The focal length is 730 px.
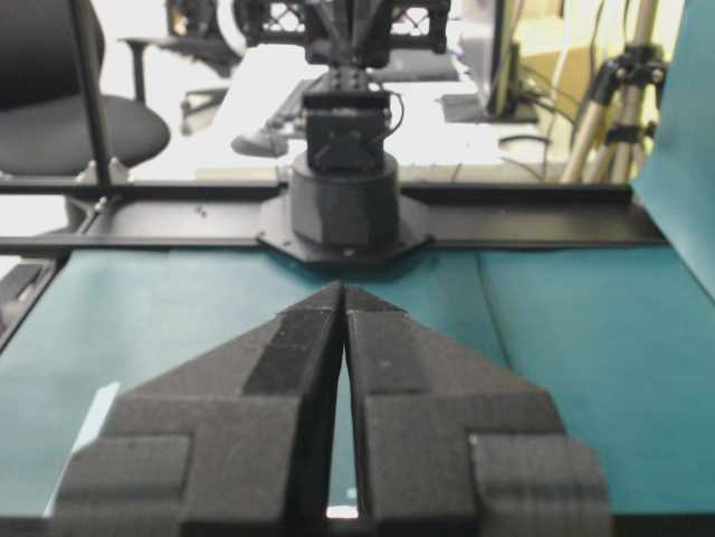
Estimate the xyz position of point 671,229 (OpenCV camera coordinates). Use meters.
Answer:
(0.343, -0.053, 0.780)

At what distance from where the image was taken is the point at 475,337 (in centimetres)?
63.2

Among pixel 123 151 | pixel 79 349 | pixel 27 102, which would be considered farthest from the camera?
pixel 27 102

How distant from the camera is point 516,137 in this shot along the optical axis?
1177mm

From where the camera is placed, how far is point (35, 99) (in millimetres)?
1918

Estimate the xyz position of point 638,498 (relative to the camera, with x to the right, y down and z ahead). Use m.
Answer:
(0.188, 0.145, 0.479)

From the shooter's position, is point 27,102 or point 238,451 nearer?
point 238,451

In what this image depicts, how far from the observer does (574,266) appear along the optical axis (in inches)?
29.44

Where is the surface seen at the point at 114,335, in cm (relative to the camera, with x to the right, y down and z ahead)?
(-20.9, 4.9, 63.8)

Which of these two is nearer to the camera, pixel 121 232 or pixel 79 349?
pixel 79 349

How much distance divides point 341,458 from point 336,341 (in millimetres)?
395

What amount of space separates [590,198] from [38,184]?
66.4 cm

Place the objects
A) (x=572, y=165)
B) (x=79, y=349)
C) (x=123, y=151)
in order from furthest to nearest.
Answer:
(x=123, y=151) > (x=572, y=165) > (x=79, y=349)

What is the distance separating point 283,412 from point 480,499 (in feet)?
0.084

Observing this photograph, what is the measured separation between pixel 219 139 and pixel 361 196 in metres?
0.461

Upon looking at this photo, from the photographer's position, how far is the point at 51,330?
641 millimetres

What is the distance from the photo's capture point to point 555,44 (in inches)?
58.41

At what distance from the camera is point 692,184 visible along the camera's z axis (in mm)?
739

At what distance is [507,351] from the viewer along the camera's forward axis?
24.16 inches

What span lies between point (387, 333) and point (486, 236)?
0.699 metres

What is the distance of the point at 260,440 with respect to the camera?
0.264 ft

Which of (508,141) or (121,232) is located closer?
(121,232)

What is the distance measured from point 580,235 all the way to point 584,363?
9.67 inches
